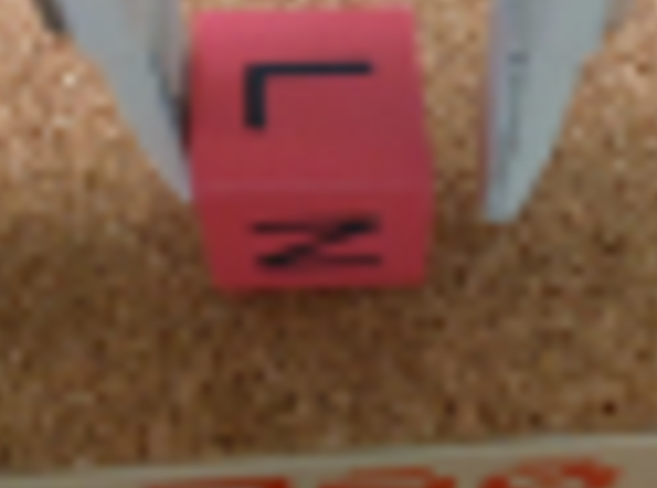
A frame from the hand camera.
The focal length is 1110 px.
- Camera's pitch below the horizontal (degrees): 62
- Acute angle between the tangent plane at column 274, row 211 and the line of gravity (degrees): 3
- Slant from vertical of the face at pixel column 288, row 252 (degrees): 56
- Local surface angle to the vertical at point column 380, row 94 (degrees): 85
